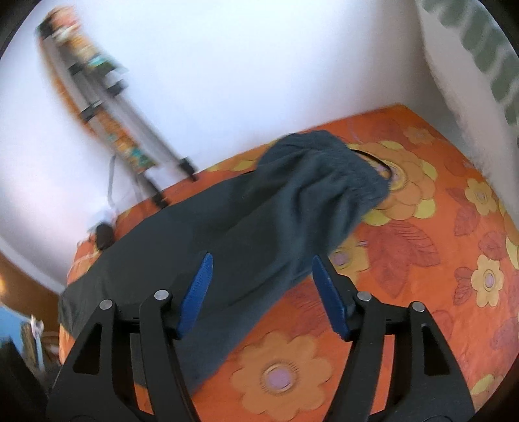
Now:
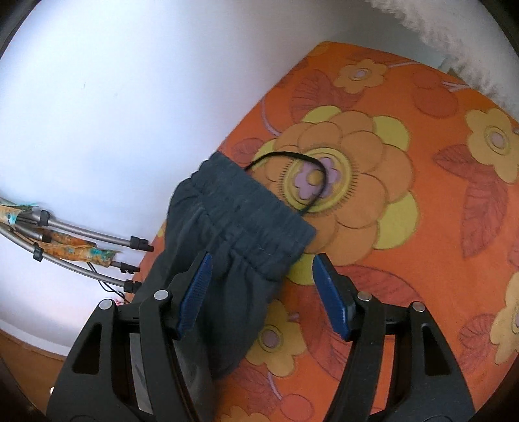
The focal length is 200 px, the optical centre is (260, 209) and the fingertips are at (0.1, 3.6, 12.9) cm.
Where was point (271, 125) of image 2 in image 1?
[356, 135]
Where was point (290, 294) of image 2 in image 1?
[362, 229]
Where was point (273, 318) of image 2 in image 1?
[346, 244]
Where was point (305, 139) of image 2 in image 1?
[380, 153]
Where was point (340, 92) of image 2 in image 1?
[406, 139]
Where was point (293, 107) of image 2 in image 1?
[373, 133]
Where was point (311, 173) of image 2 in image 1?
[383, 171]
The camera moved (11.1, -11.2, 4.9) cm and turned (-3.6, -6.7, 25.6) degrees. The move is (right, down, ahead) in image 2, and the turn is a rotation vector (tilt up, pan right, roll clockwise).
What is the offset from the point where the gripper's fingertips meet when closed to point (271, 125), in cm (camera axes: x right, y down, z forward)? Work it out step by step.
In image 1: (356, 135)
Lens distortion: too large to triangulate
Depth by eye ≈ 22.2 cm
Right of the camera ≈ 1.2 cm
Down from the camera ≈ -9.9 cm
From the fingertips = (right, down, depth) − fingertips = (1.2, -9.9, 22.2) − (0.1, 3.6, 12.9) = (1.1, -13.5, 9.3) cm
Between the fingers? no
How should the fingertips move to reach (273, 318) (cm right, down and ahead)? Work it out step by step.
In image 1: (346, 244)
Lens distortion: too large to triangulate
Depth by eye ≈ 14.4 cm
Right of the camera ≈ 1.1 cm
Down from the camera ≈ 8.9 cm
From the fingertips = (right, down, depth) − fingertips = (1.1, 8.9, 14.4) − (0.1, 3.6, 12.9) = (1.0, 5.3, 1.5) cm
Between the fingers? no
